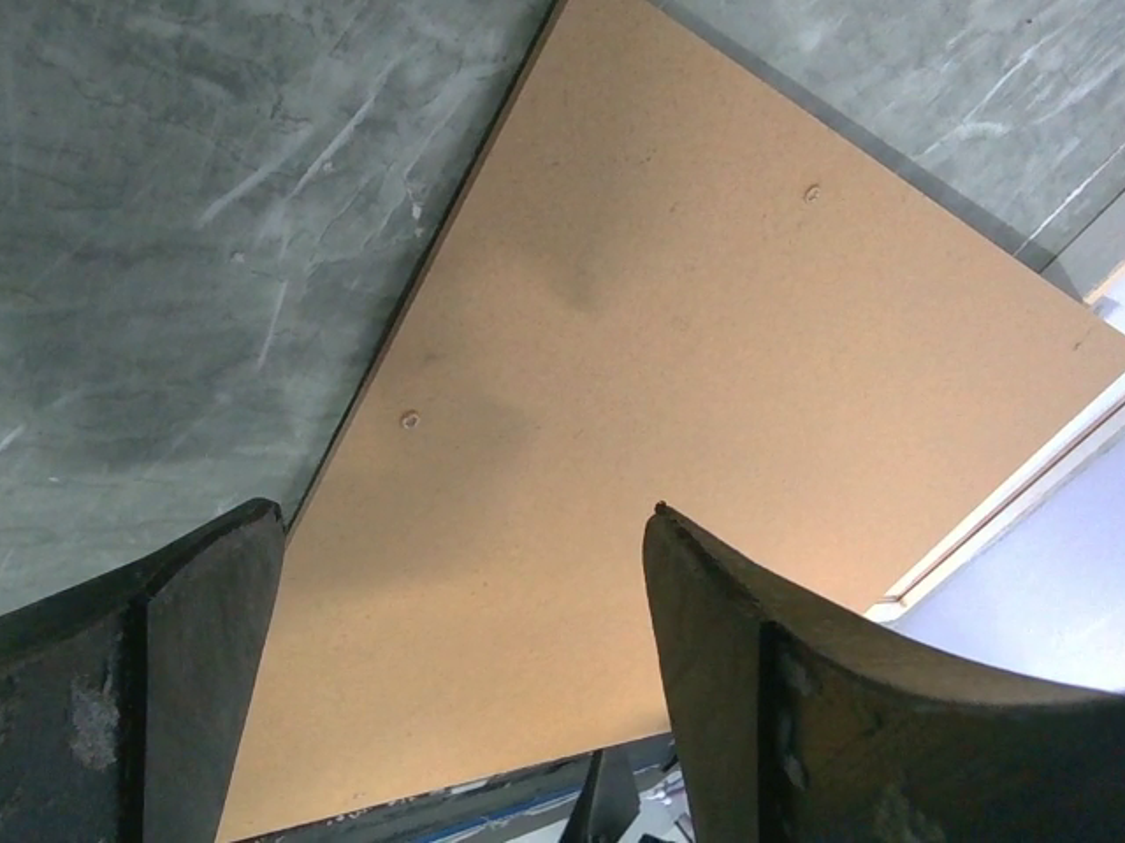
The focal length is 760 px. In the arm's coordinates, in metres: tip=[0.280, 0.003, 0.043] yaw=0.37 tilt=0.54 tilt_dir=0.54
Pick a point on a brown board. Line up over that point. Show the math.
Brown board: pixel (718, 332)
Spot straight below the gripper: (388, 410)
Offset right in the picture ≈ 0.096 m
Offset up in the picture ≈ -0.012 m (measured in the arm's xy plane; from this camera angle, the point appears above the landing spot)
Picture right, in the arm's axes = (cos(yaw), sin(yaw)) = (cos(0.37), sin(0.37)) = (0.932, 0.362)
Picture up, in the arm's axes = (-sin(yaw), cos(yaw)) = (-0.362, 0.932)
Move = offset right × picture right + offset up × picture up = 0.096 × (0.932, 0.362) + (-0.012) × (-0.362, 0.932) = (0.094, 0.024) m
Goal = tip + move = (0.280, 0.003) + (0.094, 0.024) = (0.374, 0.027) m
Length of the move = √(0.094² + 0.024²) = 0.097 m
Lined up already (within 0.02 m)? 0.097 ≥ 0.02, so no
